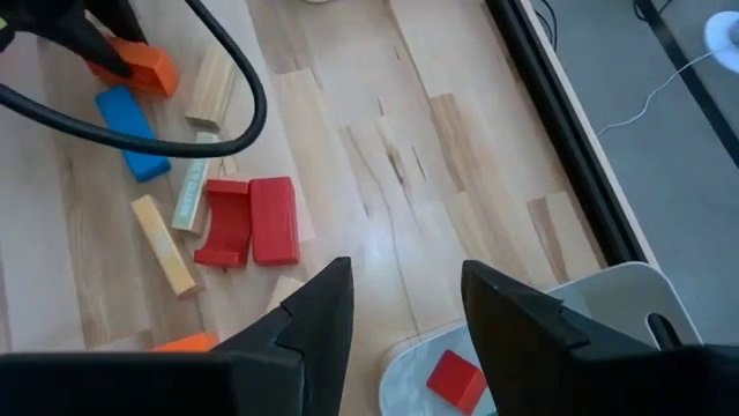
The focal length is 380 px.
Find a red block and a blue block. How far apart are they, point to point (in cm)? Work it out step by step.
Red block: at (455, 381), depth ≈ 26.7 cm
Blue block: at (119, 109), depth ≈ 29.2 cm
Offset in the image plane ≈ 32.9 cm
Depth offset = 29.2 - 26.7 = 2.5 cm
Straight-line distance = √(offset in the image plane² + depth offset²) = √(32.9² + 2.5²) = 33.0 cm
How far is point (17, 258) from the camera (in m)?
0.269
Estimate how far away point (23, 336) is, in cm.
25.7
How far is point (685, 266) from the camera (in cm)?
126.8
